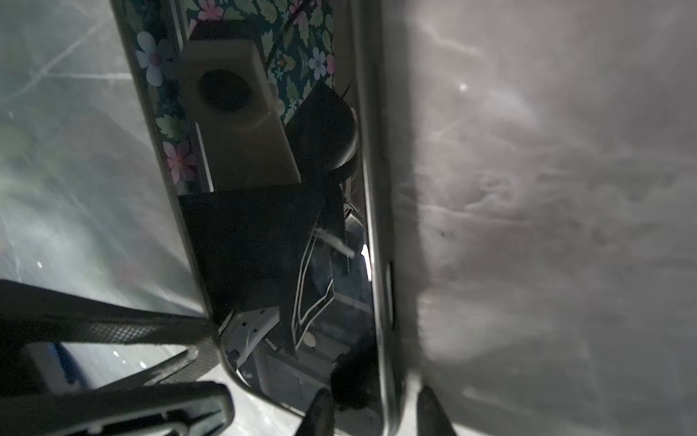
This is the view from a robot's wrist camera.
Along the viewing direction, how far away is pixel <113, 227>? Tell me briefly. Estimated at 14.6 cm.
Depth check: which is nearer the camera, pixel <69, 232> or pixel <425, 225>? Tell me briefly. Looks like pixel <425, 225>.
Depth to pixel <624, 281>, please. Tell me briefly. 5.7 cm, roughly.
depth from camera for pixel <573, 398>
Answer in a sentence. Its depth is about 6.9 cm.
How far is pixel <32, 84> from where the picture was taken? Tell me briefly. About 13.7 cm.
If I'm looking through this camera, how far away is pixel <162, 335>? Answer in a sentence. I'd say 11.9 cm.
